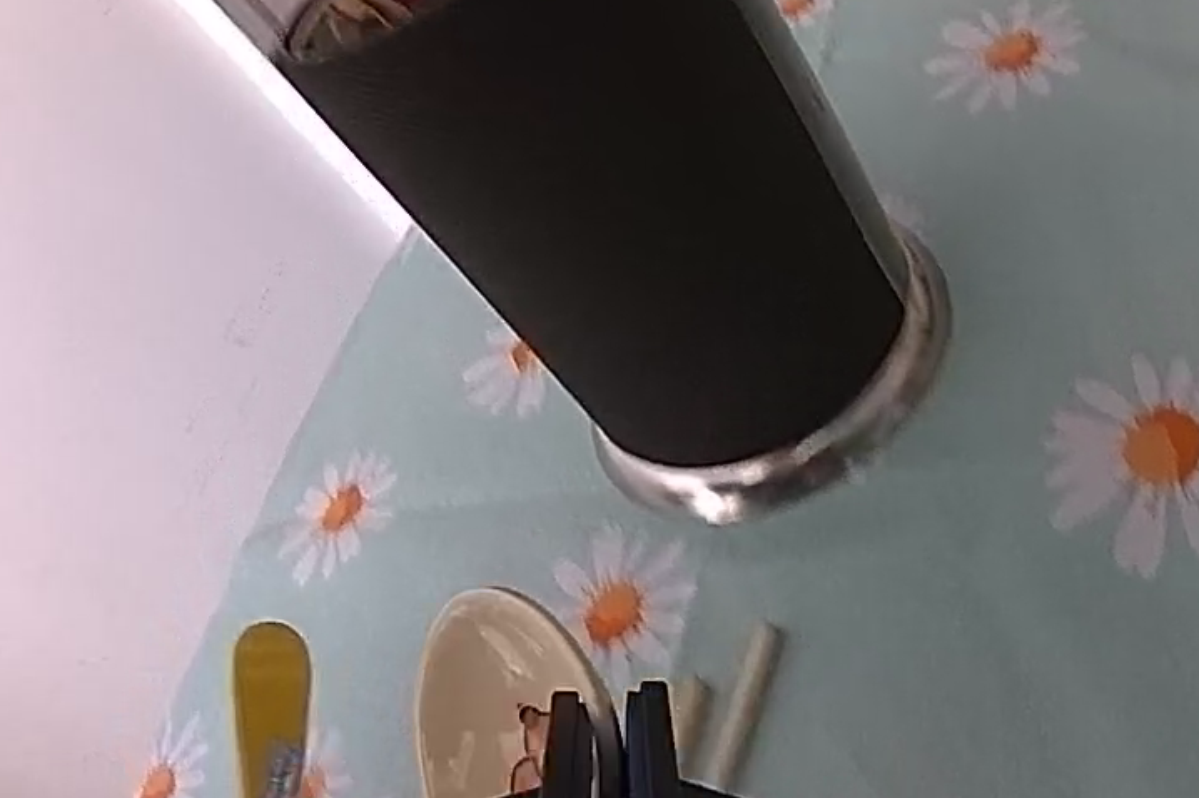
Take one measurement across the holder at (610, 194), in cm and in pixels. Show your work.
Actual span: about 9.7 cm
Opposite edges: (489, 303), (799, 52)
Span in pixels = sqrt((799 - 489)^2 + (303 - 52)^2) = 399 px
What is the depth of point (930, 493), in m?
0.25
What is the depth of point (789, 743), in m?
0.23
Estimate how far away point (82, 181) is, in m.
1.41
